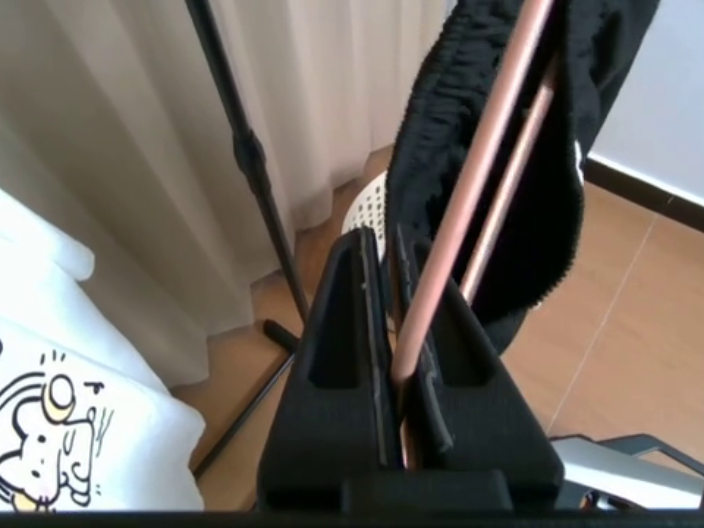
Q1. Order point column 624, row 401 and point column 118, row 250 by distance to the camera: which is closest?
A1. point column 118, row 250

Q2. how much further back is point column 682, row 335 compared to point column 599, row 471
Use centimetres. Leave out the unit.
A2. 39.5

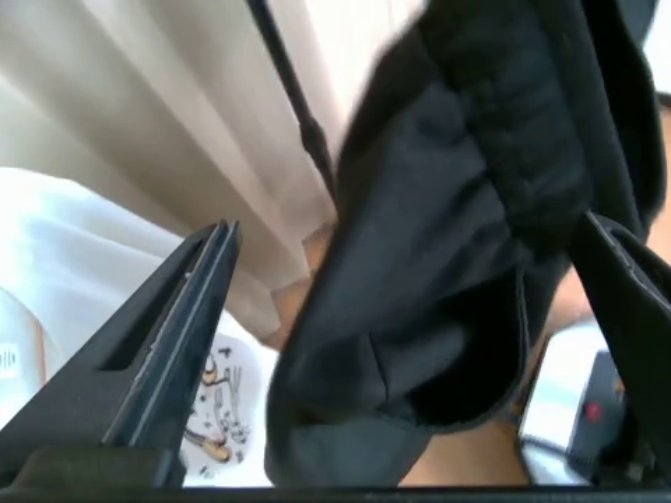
Q3. Order point column 16, row 220 and point column 277, row 102 by distance to the camera: which is closest?
A3. point column 16, row 220

Q4. how much further back is point column 193, row 222 compared to point column 208, row 243
Use centimetres. Leave out the unit.
A4. 78.4

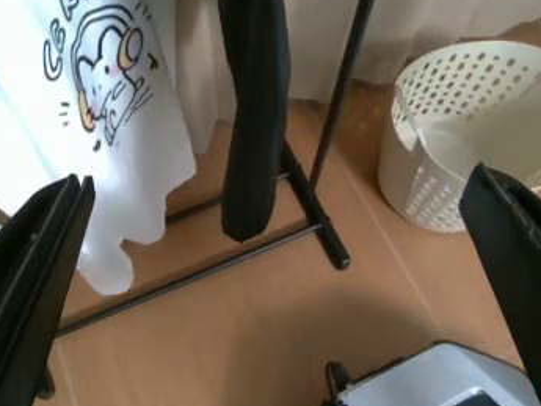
Q5. Order point column 461, row 108 and point column 228, row 347 by distance to the camera: which is closest?
A5. point column 228, row 347

Q6. how much further back is point column 417, row 384 compared to point column 49, row 129
Use centimetres. Leave out the unit.
A6. 46.0

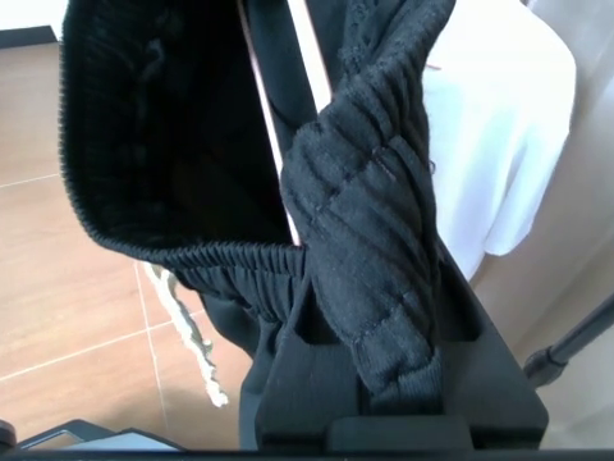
Q7. Order point column 101, row 290 and point column 528, row 275 by distance to the camera: which is closest?
A7. point column 528, row 275

Q8. how much further back is point column 26, row 55 compared to point column 519, row 88
Use centimetres. Leave out the unit.
A8. 176.2

